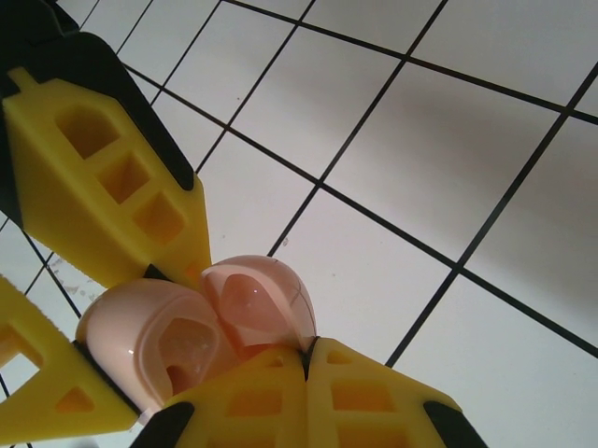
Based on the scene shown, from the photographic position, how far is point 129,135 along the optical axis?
3.32 inches

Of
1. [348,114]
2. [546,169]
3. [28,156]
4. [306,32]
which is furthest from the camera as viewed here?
[306,32]

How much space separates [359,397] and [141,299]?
0.048m

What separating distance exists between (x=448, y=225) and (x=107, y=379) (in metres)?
0.178

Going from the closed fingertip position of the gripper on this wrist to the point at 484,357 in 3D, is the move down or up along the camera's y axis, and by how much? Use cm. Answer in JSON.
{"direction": "down", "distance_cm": 2.9}

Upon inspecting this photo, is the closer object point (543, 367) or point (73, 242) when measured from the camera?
point (73, 242)

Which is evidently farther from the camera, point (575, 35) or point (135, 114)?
point (575, 35)

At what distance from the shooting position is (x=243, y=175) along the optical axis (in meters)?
0.273

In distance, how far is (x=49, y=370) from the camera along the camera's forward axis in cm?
7.0

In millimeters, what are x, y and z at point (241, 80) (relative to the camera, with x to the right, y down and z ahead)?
(-47, -120, 300)

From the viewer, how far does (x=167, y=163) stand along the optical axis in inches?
3.56

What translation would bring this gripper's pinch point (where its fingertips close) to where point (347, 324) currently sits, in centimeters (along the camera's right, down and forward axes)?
(2.6, 2.1, 11.9)

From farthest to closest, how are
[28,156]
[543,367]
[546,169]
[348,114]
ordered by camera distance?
[348,114] → [546,169] → [543,367] → [28,156]

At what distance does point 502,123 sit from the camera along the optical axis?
204 mm

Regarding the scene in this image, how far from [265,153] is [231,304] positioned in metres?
0.194

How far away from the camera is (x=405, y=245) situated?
8.24 inches

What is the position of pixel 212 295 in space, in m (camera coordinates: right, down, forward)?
(-0.021, 0.016, 0.088)

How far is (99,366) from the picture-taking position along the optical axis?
0.251 ft

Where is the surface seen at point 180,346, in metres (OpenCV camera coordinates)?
(-0.026, 0.026, 0.080)

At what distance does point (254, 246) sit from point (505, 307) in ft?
0.501

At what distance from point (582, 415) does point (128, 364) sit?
18.6 centimetres

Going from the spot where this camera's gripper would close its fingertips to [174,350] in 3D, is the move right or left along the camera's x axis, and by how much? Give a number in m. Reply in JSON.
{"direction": "left", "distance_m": 0.029}

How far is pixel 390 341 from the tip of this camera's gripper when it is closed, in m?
0.119

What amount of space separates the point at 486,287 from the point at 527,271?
0.020 metres

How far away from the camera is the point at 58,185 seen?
0.257ft

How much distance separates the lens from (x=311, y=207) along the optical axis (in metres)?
0.241

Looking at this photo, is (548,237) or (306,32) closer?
(548,237)
